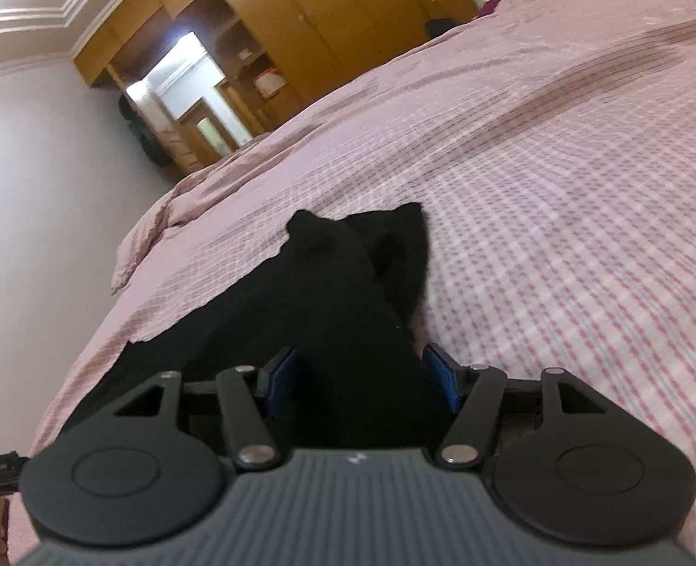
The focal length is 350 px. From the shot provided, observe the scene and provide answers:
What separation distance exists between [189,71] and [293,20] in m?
1.482

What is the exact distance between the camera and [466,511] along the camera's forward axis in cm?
4.2

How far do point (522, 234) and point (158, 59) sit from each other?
12.188 ft

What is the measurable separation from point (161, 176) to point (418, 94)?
2.890 meters

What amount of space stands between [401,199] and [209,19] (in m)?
3.178

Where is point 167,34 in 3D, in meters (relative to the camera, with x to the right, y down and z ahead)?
(-1.645, -2.202, 2.178)

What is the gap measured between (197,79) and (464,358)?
12.500 feet

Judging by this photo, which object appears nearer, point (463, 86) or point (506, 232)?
point (506, 232)

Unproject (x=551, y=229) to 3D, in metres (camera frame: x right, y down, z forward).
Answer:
(0.097, -0.025, 0.143)

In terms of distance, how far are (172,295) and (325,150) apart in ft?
1.098

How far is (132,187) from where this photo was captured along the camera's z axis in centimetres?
229.9

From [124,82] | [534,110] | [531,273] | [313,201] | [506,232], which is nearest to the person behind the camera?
[531,273]

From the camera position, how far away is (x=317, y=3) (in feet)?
6.283

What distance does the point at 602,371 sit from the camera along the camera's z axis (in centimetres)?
8.6

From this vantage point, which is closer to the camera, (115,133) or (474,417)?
(474,417)

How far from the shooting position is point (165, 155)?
2.527 meters

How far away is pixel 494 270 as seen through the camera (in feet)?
0.494

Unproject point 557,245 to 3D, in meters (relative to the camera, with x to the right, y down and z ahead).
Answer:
(0.094, -0.017, 0.135)

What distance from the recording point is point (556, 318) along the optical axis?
0.112 metres

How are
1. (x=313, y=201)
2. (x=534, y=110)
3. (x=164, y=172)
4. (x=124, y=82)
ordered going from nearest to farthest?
(x=534, y=110) → (x=313, y=201) → (x=124, y=82) → (x=164, y=172)

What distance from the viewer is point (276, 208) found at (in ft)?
1.424

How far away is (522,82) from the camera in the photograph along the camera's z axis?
25.0 centimetres

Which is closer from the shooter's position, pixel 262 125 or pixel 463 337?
pixel 463 337
